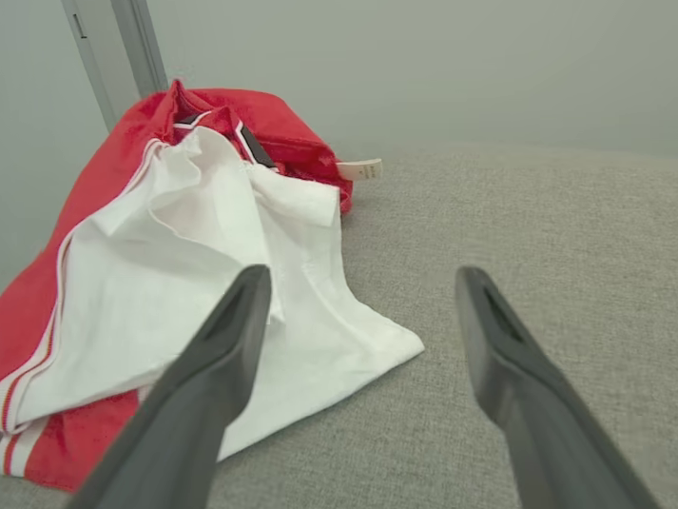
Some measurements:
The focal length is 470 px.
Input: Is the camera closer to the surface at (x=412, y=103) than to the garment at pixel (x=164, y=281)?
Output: nope
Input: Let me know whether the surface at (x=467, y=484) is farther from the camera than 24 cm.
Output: nope
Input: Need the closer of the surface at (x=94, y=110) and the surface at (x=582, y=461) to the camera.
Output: the surface at (x=582, y=461)
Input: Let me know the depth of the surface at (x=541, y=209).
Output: 32.4 cm
